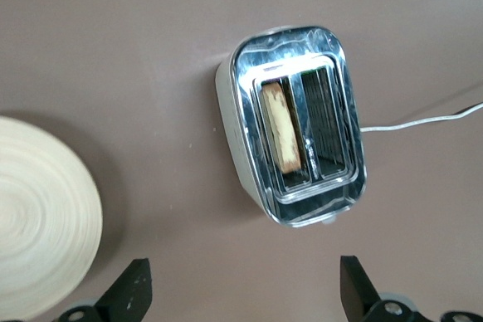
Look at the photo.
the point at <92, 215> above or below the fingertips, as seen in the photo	above
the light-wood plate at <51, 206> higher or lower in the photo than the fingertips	higher
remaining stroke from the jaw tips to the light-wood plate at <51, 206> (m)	0.30
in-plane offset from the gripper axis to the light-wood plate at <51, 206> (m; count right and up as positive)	-0.30, -0.06
